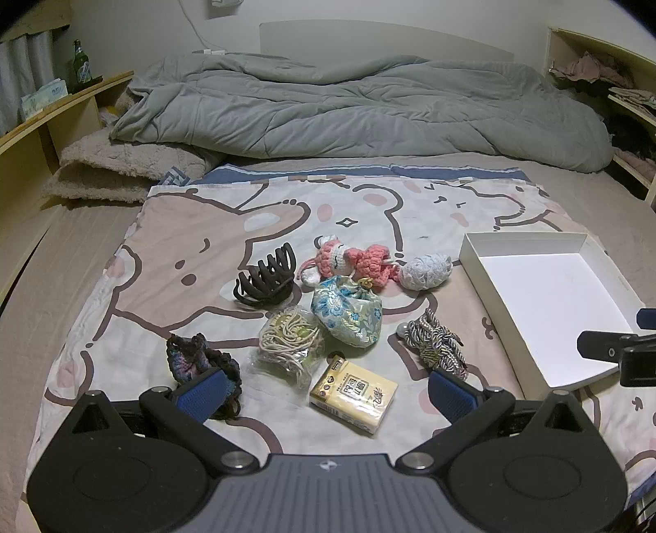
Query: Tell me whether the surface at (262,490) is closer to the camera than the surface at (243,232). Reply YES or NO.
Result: YES.
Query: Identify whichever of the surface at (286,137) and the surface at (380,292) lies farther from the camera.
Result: The surface at (286,137).
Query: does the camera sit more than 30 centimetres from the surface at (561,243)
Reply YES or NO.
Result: YES.
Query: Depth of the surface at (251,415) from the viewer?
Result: 29.6 centimetres.
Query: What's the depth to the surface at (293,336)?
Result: 32.8 centimetres.
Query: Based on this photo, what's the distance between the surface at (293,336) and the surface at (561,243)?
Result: 51.8 centimetres.
